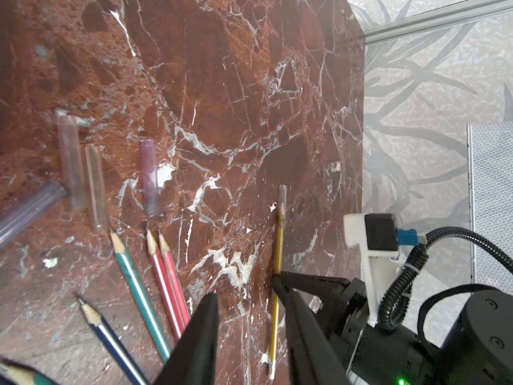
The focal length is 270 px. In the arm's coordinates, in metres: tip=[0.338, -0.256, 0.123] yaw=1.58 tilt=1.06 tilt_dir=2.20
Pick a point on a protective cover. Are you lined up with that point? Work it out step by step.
Protective cover: pixel (4, 226)
Spot straight below the gripper: (99, 252)
Error right in the picture ≈ -0.045 m
Error up in the picture ≈ 0.021 m
Picture right, in the arm's axes = (cos(yaw), sin(yaw)) = (cos(1.58), sin(1.58)) = (-0.009, 1.000)
Picture up, in the arm's axes = (-sin(yaw), cos(yaw)) = (-1.000, -0.009)
Move = error right * picture right + error up * picture up = -0.045 * (-0.009, 1.000) + 0.021 * (-1.000, -0.009) = (-0.021, -0.045) m
Target = tip + move = (0.338, -0.256) + (-0.021, -0.045) = (0.317, -0.301) m
Length of the move = sqrt((-0.021)^2 + (-0.045)^2) = 0.050 m
Lined up (within 0.02 m)? 0.050 >= 0.02, so no
